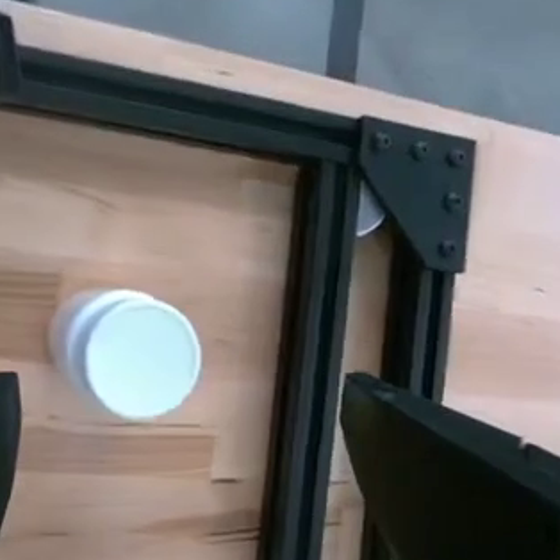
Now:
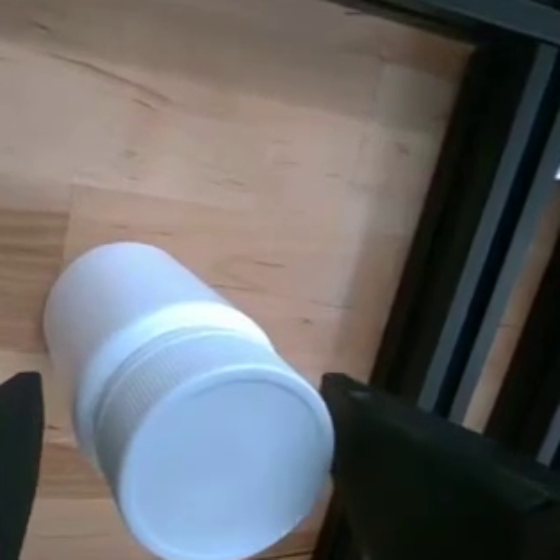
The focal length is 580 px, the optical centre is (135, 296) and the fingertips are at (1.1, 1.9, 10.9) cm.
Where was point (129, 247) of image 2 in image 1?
[98, 292]
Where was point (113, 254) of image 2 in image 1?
[88, 294]
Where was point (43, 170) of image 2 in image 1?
[46, 249]
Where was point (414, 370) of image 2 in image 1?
[295, 371]
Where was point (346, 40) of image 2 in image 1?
[217, 167]
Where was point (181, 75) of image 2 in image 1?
[122, 192]
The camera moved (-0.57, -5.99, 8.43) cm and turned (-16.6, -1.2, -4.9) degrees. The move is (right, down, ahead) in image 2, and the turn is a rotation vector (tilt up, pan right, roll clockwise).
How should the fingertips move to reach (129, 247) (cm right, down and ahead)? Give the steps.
Match in image 1: (98, 292)
Lens distortion: small
Without the rotation = (98, 292) rotated by (16.6, 1.2, 4.9) degrees = (117, 116)
Parallax in y = 116 - 247 = -131 px
Pixels from centre = 116 - 296 = -180 px
Depth = (focal length · move down - pixels from centre · move ahead) / parallax = (580 · (-5.99) - (-180) · 8.43) / (-131) = (-3474.2 - (-1517.4)) / (-131) = -1956.8 / (-131) = 14.9 cm
Right of the camera = (x - centre x) · depth / focal length = (129 - 135) · 14.9 / 580 = -0.2 cm
Down from the camera = (y - centre y) · depth / focal length = (247 - 296) · 14.9 / 580 = -1.3 cm
Offset = (right, down, depth) - fingertips = (-0.2, -1.3, 14.9) - (1.1, 1.9, 10.9) = (-1.3, -3.2, 4.0) cm
Between the fingers? no
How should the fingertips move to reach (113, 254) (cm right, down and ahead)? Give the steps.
Match in image 1: (88, 294)
Lens distortion: small
Without the rotation = (88, 294) rotated by (16.6, 1.2, 4.9) degrees = (106, 117)
Parallax in y = 117 - 254 = -137 px
Pixels from centre = 117 - 296 = -179 px
Depth = (focal length · move down - pixels from centre · move ahead) / parallax = (580 · (-5.99) - (-179) · 8.43) / (-137) = (-3474.2 - (-1508.97)) / (-137) = -1965.23 / (-137) = 14.3 cm
Right of the camera = (x - centre x) · depth / focal length = (113 - 135) · 14.3 / 580 = -0.5 cm
Down from the camera = (y - centre y) · depth / focal length = (254 - 296) · 14.3 / 580 = -1.0 cm
Offset = (right, down, depth) - fingertips = (-0.5, -1.0, 14.3) - (1.1, 1.9, 10.9) = (-1.6, -2.9, 3.4) cm
Between the fingers? no
